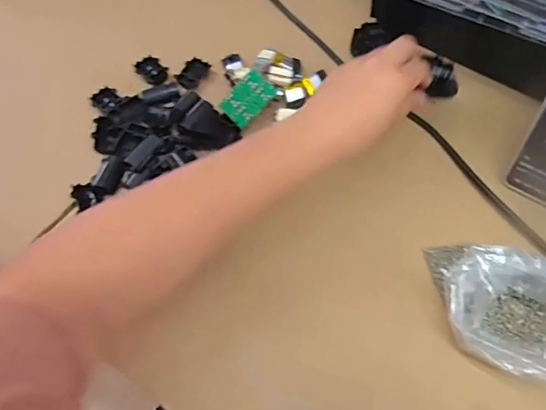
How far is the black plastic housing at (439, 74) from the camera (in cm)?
46.8
